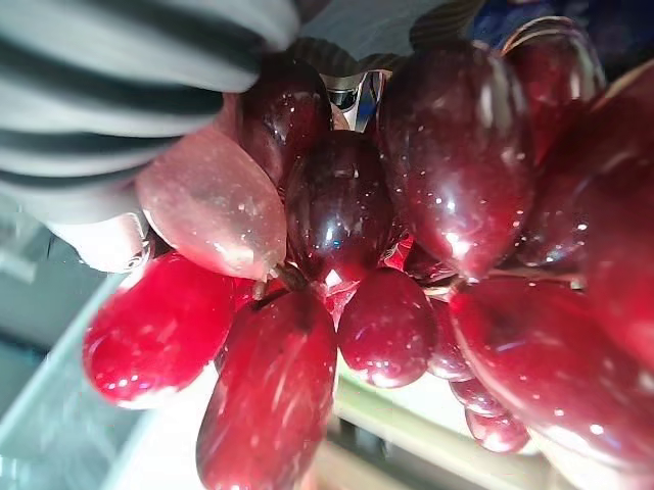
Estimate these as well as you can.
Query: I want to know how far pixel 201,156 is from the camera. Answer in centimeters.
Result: 6.6 cm.
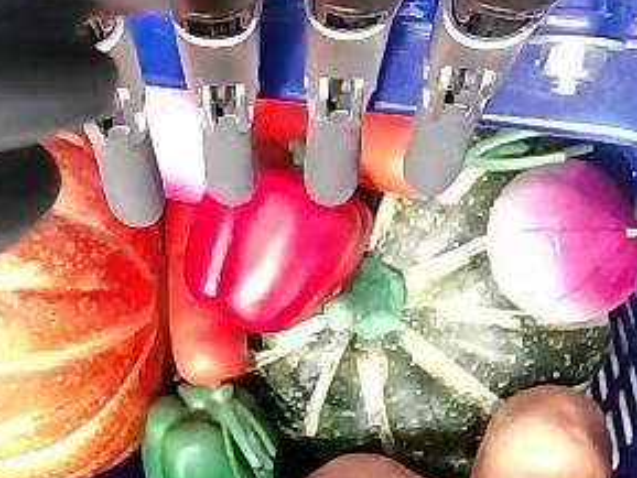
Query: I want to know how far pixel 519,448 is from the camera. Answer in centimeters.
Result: 32.5 cm.
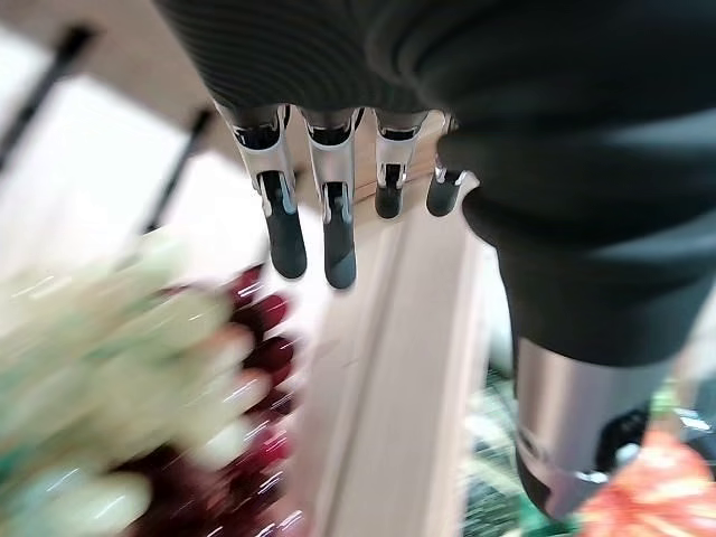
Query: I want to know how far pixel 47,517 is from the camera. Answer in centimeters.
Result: 11.7 cm.
